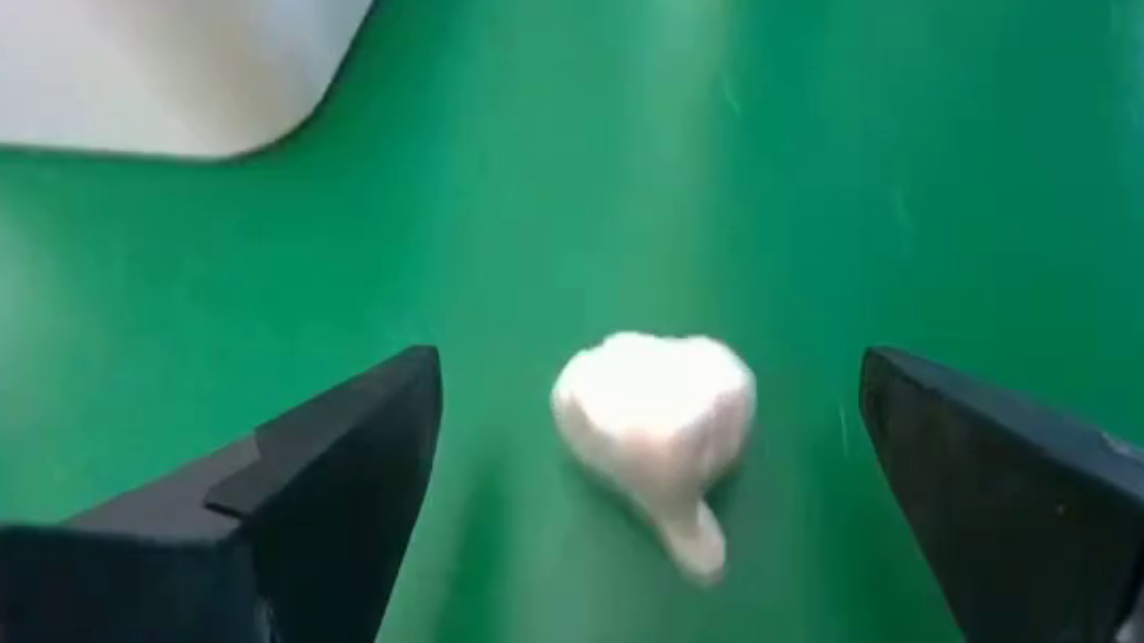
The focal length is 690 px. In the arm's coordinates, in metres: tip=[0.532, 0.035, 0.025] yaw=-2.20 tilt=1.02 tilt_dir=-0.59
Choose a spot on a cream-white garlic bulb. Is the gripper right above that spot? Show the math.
Cream-white garlic bulb: pixel (655, 426)
Going straight down, the gripper lands at: (655, 390)
Gap right in the image: about -0.001 m
Gap up in the image: about -0.008 m
Image right, in the arm's axes = (cos(yaw), sin(yaw)) = (cos(-2.20), sin(-2.20)) = (-0.589, -0.808)
Image up, in the arm's axes = (-sin(yaw), cos(yaw)) = (0.808, -0.589)
Move = gap right * image right + gap up * image up = -0.001 * (-0.589, -0.808) + (-0.008) * (0.808, -0.589) = (-0.006, 0.006) m
Target = tip + move = (0.532, 0.035) + (-0.006, 0.006) = (0.526, 0.041) m
Distance to move = sqrt((-0.006)^2 + 0.006^2) = 0.008 m
Lined up (within 0.02 m)? 0.008 < 0.02, so yes
